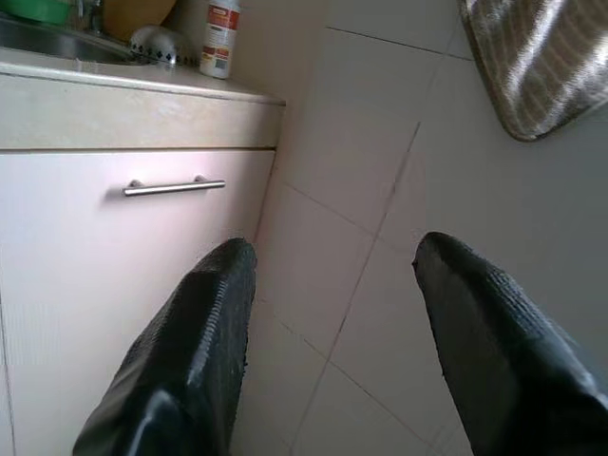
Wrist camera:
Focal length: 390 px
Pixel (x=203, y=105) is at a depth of 50.5 cm.
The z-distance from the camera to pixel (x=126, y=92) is 42.5 cm.
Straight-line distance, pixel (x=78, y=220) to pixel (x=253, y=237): 31.1 cm.
